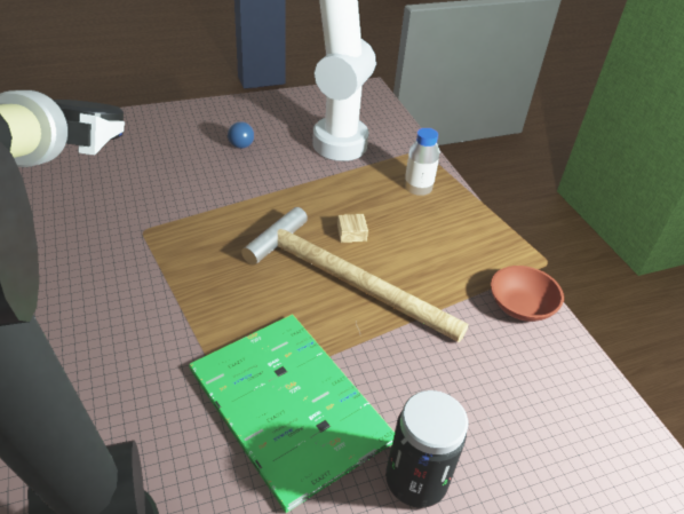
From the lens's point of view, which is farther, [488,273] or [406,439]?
[488,273]

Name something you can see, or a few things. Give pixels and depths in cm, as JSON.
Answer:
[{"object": "bowl", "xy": [526, 293], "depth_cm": 83.8}, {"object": "hammer", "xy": [349, 274], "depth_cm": 81.7}, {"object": "bottle", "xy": [422, 163], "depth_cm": 94.5}, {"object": "block", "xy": [352, 228], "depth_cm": 88.5}]

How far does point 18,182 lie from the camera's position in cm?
25.8

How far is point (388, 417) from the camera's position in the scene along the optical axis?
691 millimetres

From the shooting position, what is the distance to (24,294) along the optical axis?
0.244 meters

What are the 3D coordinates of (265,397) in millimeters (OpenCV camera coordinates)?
(-82, 151, 687)

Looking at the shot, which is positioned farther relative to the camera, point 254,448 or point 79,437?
point 254,448

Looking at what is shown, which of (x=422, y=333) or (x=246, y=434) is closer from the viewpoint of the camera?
(x=246, y=434)

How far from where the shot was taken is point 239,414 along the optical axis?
2.197ft

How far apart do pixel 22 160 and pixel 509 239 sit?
2.079 feet

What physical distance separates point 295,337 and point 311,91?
60.7 cm

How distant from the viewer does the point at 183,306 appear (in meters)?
0.788

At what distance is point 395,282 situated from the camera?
84.3 centimetres

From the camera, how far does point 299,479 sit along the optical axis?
622 millimetres

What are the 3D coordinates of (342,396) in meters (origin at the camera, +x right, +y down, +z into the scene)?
(0.001, 0.152, 0.695)

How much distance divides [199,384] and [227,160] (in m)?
0.431

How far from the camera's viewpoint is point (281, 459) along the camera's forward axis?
636 millimetres

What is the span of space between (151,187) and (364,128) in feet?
1.155
